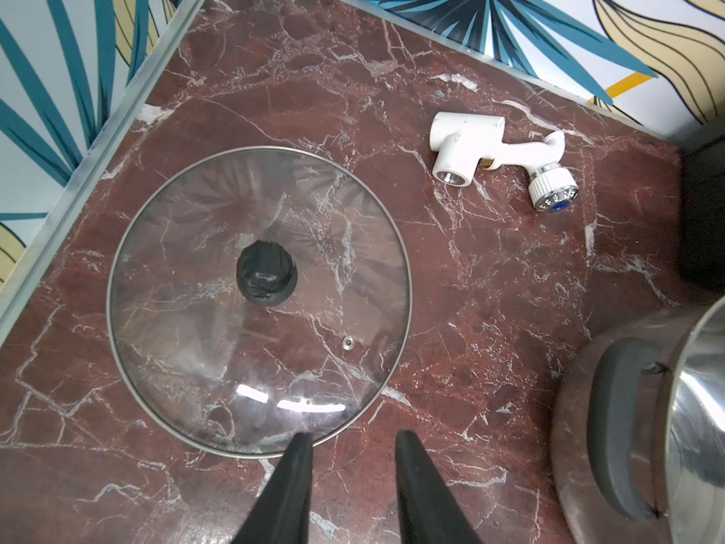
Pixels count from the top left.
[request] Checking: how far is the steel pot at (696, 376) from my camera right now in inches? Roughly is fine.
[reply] The camera is separated from the steel pot at (696, 376) by 12 inches.
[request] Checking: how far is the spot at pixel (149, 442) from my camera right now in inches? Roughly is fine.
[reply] The camera is separated from the spot at pixel (149, 442) by 9 inches.
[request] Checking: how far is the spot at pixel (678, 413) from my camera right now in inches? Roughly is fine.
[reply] The camera is separated from the spot at pixel (678, 413) by 12 inches.
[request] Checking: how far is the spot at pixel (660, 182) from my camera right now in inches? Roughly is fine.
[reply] The camera is separated from the spot at pixel (660, 182) by 15 inches.
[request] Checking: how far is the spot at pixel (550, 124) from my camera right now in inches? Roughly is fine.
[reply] The camera is separated from the spot at pixel (550, 124) by 14 inches.
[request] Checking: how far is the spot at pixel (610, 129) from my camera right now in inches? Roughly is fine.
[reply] The camera is separated from the spot at pixel (610, 129) by 15 inches.
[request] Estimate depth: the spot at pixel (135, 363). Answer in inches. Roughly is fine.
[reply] The range from the camera to the spot at pixel (135, 363) is 9 inches.
